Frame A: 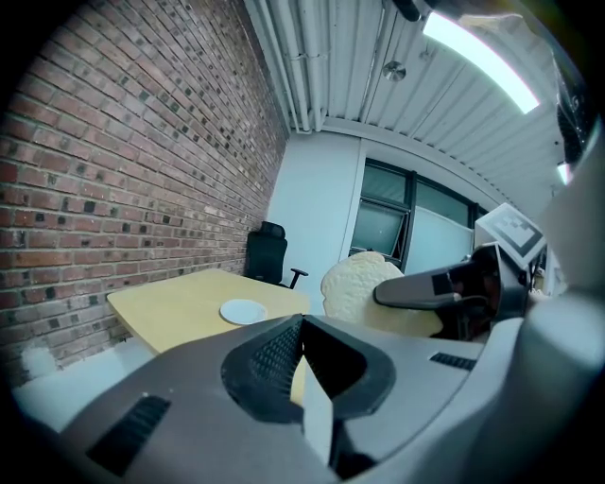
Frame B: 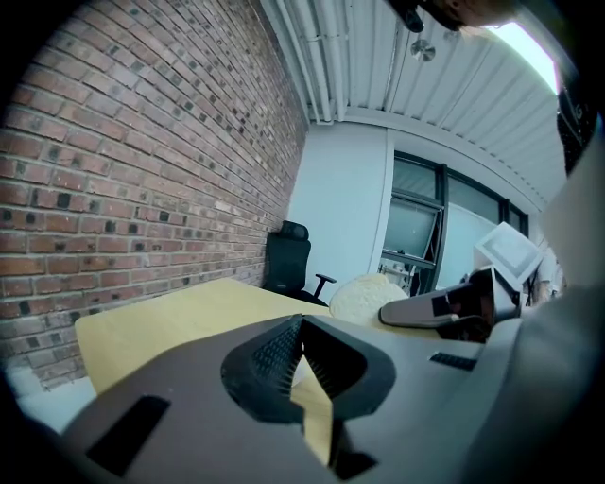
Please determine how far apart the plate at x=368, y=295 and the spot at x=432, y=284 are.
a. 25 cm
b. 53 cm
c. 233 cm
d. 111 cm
c. 233 cm
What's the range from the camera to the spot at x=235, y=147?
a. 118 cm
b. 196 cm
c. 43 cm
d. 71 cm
d. 71 cm
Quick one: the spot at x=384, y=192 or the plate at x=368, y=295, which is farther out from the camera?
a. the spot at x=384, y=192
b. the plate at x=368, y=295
a. the spot at x=384, y=192
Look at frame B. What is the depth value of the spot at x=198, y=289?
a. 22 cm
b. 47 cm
b. 47 cm
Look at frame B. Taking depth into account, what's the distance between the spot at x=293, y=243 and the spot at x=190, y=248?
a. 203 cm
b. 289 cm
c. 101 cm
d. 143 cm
c. 101 cm
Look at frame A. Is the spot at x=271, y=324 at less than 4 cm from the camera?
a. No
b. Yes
a. No
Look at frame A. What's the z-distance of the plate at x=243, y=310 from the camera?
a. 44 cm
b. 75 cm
a. 44 cm
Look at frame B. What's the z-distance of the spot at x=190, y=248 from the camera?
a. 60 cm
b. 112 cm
a. 60 cm
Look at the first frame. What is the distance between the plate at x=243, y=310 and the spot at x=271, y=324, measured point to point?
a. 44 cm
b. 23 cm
a. 44 cm
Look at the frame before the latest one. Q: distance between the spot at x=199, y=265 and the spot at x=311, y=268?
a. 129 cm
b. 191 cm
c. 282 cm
a. 129 cm
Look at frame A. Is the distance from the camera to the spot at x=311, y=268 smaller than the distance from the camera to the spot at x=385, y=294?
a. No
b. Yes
a. No
